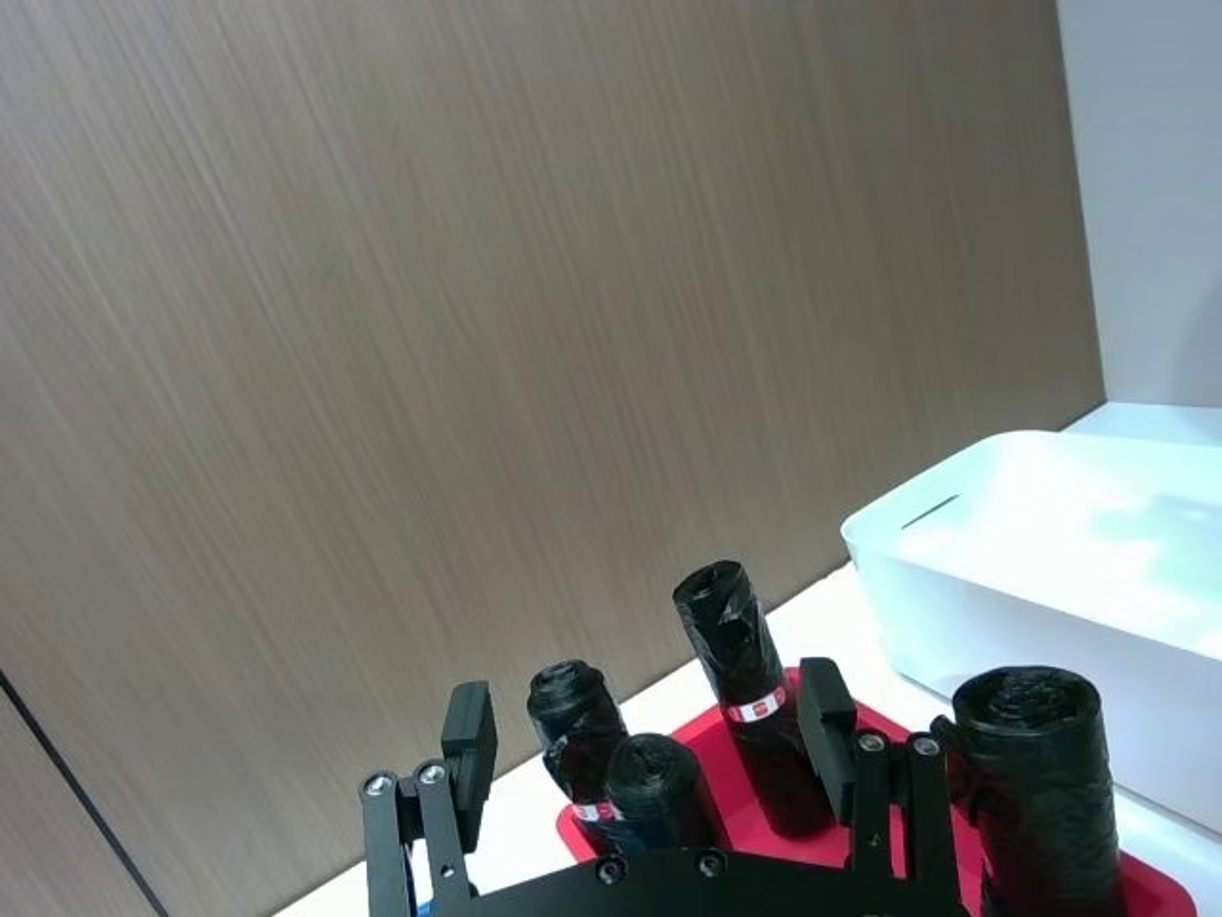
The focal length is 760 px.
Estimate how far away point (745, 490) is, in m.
0.650
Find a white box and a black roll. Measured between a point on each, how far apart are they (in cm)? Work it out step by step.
White box: at (1054, 549), depth ≈ 58.9 cm
Black roll: at (659, 793), depth ≈ 28.0 cm
Difference in the image plane ≈ 33.4 cm
Depth difference = 58.9 - 28.0 = 30.9 cm
Total distance = √(difference in the image plane² + depth difference²) = √(33.4² + 30.9²) = 45.5 cm
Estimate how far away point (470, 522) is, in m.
0.545
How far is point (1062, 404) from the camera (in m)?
0.821
